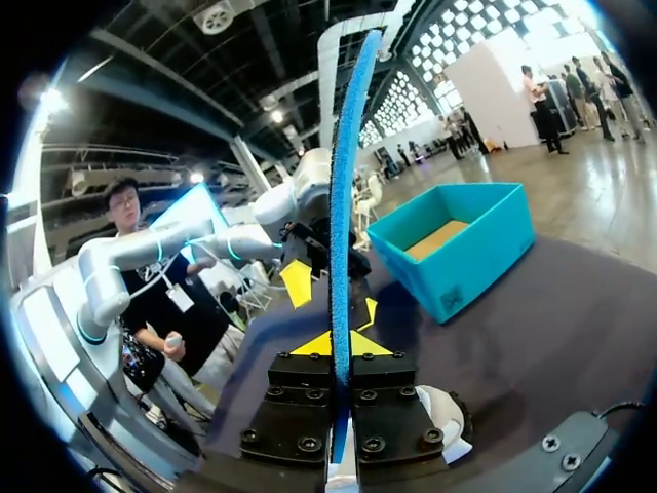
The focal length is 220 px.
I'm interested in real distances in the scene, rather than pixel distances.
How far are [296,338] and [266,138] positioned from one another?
25.105 ft

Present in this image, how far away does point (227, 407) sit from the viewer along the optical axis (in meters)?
0.415

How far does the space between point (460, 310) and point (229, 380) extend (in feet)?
2.270

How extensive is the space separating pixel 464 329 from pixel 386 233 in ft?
1.359

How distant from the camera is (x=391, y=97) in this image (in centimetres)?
606.1

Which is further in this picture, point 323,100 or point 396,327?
point 323,100

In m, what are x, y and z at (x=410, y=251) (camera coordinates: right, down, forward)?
(0.216, -0.004, 0.673)

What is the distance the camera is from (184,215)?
1613 mm

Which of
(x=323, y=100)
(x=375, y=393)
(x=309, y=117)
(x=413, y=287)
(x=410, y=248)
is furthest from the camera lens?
(x=309, y=117)

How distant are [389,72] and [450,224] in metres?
7.644

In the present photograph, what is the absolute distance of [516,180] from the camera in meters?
2.328

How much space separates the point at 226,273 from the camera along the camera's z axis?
363.5cm

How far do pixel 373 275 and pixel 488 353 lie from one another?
468 millimetres

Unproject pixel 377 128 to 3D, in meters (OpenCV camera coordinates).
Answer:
(1.162, -4.194, 6.430)

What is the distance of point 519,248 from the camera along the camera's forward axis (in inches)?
13.26

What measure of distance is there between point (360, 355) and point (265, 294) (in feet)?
14.027

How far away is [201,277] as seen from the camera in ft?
9.636

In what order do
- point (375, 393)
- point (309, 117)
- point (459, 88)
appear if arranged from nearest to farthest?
point (375, 393) → point (459, 88) → point (309, 117)

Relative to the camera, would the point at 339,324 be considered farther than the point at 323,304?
No

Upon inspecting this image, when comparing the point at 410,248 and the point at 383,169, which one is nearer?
the point at 410,248

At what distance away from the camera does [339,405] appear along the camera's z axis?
81 millimetres

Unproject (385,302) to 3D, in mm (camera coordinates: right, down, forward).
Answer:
(106, 125, 523)

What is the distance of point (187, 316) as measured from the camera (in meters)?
0.775
